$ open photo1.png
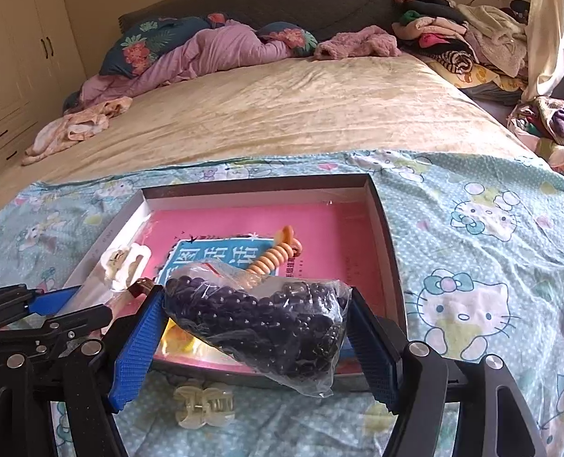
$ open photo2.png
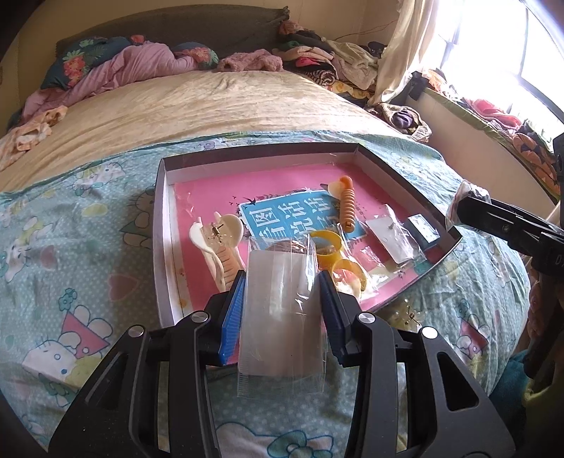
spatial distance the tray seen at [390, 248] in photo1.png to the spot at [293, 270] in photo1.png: 9 centimeters.
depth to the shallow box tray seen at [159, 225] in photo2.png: 16 centimeters.
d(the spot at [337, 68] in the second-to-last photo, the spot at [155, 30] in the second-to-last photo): 97 centimeters.
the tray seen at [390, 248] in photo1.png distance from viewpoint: 22 centimeters.
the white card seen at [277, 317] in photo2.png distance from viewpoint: 10 centimeters.
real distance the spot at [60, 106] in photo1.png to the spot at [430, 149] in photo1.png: 282 centimeters.
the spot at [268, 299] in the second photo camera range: 10 centimeters.
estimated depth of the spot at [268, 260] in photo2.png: 12 centimeters.
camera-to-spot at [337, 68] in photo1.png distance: 95 centimeters.
